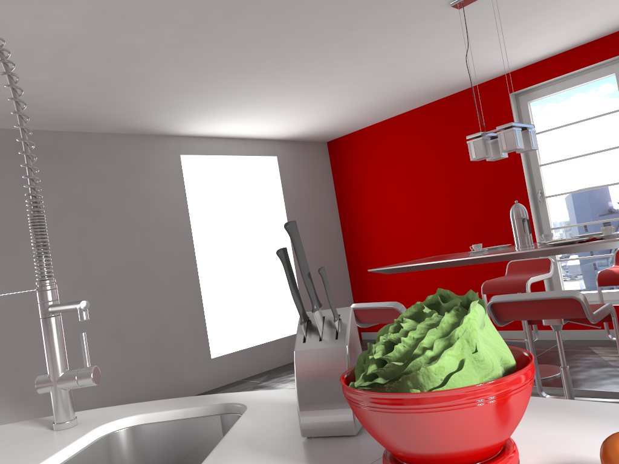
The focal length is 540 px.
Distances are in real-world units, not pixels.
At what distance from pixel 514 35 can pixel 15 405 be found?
4855 mm

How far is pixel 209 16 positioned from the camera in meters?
3.07

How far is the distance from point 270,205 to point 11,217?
2.95 meters

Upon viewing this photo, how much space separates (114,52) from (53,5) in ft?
2.15

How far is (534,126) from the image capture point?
330 cm

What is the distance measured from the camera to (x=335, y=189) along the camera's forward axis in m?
6.99

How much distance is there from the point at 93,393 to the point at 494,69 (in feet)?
15.2

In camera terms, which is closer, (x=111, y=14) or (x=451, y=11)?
(x=111, y=14)

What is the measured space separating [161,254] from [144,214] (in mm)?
409

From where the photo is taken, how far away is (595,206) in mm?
4853

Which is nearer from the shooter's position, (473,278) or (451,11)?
(451,11)

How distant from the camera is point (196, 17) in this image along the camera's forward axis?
3058mm

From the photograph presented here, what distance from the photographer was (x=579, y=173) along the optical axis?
16.2ft

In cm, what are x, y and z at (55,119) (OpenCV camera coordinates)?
(-209, -92, 441)

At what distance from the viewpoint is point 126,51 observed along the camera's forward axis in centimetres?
334

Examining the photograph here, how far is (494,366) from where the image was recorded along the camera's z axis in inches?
23.1

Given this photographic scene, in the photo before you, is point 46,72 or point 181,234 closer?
point 46,72

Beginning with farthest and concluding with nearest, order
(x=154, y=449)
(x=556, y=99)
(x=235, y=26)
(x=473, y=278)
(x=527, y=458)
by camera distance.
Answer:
(x=473, y=278)
(x=556, y=99)
(x=235, y=26)
(x=154, y=449)
(x=527, y=458)

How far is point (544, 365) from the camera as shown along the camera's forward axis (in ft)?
13.9

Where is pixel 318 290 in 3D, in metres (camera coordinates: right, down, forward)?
(0.11, 0.71, 6.55)

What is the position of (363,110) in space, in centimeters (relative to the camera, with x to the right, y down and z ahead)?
(58, -130, 574)

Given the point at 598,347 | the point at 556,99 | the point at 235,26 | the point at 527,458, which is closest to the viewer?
the point at 527,458

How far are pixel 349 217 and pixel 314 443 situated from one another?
611cm
